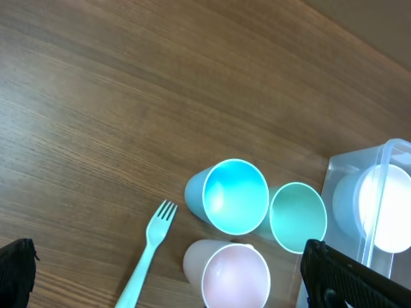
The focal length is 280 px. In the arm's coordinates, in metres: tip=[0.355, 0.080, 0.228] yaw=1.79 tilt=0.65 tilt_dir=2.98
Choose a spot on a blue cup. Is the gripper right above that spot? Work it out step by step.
Blue cup: pixel (236, 196)
Where the gripper would land: (113, 210)
Gap right in the picture ≈ 0.143 m
Gap up in the picture ≈ 0.018 m
Picture right, in the arm's axes = (cos(yaw), sin(yaw)) = (cos(1.79), sin(1.79)) = (-0.217, 0.976)
Picture up, in the arm's axes = (-sin(yaw), cos(yaw)) = (-0.976, -0.217)
Move = gap right · picture right + gap up · picture up = 0.143 · (-0.217, 0.976) + 0.018 · (-0.976, -0.217) = (-0.049, 0.136) m
Goal = tip + move = (0.355, 0.080) + (-0.049, 0.136) = (0.306, 0.216) m
Length of the move = √((-0.049)² + 0.136²) = 0.145 m
Lined up (within 0.02 m)? 0.145 ≥ 0.02, so no
